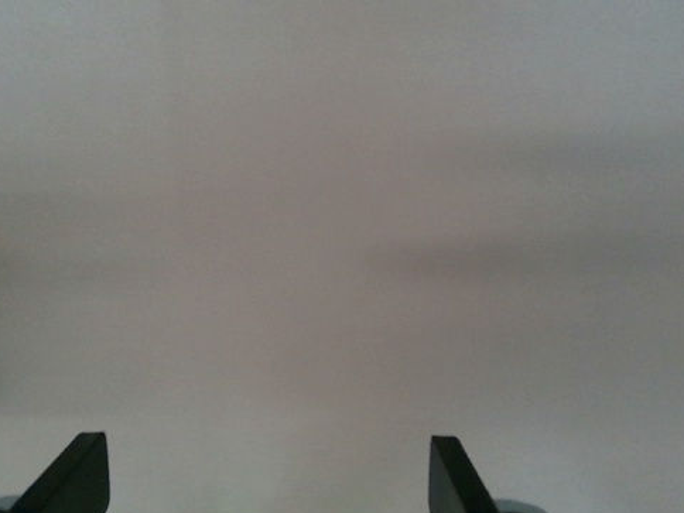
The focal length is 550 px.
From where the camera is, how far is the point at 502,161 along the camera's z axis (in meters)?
0.518

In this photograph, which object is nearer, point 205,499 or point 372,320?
point 372,320

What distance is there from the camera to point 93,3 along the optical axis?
44.8 cm

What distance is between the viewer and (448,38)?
0.476 meters

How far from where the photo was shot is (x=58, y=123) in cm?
48.2

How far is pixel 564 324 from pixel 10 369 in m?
0.594

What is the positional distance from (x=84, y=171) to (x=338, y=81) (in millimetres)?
251

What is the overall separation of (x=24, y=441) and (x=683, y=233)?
741mm

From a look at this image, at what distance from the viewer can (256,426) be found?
2.010ft

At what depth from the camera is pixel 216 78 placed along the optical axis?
1.562ft

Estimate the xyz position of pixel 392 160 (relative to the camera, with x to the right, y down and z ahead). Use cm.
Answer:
(4.6, -9.0, 51.2)

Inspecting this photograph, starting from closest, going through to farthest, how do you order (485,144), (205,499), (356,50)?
1. (356,50)
2. (485,144)
3. (205,499)

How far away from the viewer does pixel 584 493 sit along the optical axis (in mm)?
671

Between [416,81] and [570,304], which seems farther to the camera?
[570,304]

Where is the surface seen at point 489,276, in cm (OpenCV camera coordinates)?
(14.8, 2.0, 56.1)

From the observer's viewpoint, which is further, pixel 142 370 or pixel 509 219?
pixel 142 370

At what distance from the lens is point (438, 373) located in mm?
599

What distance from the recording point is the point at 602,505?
679 mm

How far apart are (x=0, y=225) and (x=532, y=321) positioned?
54.5cm

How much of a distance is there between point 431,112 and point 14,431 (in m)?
0.571

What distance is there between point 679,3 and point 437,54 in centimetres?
20.8

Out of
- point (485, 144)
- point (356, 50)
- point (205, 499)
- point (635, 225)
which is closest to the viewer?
point (356, 50)

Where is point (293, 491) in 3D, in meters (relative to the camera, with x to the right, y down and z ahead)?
(-0.058, 0.279, 0.649)
